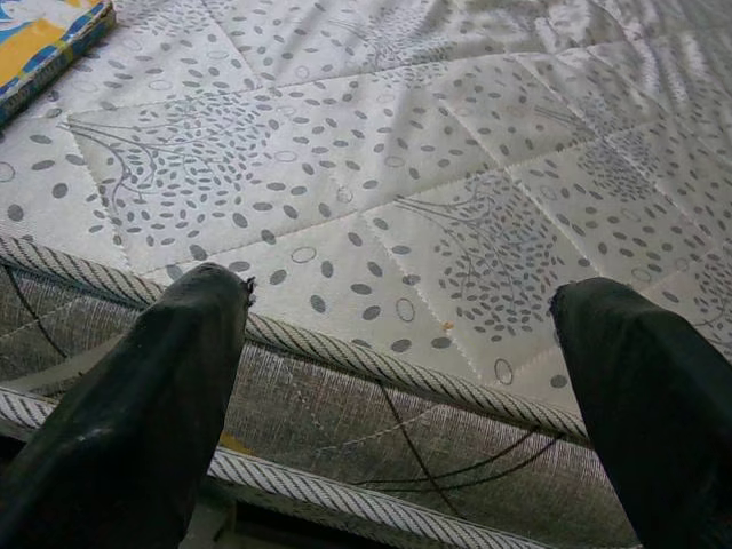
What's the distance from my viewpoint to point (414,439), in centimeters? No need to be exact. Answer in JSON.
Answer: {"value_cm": 18}
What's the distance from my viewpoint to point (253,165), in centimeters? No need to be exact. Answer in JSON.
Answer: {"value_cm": 22}
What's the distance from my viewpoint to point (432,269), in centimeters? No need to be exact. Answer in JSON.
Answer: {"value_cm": 21}
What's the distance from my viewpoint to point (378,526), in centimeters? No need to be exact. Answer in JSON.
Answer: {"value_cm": 21}
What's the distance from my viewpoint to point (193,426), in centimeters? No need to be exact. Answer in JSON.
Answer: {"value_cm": 7}
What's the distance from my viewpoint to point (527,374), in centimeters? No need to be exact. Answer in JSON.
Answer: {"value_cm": 19}
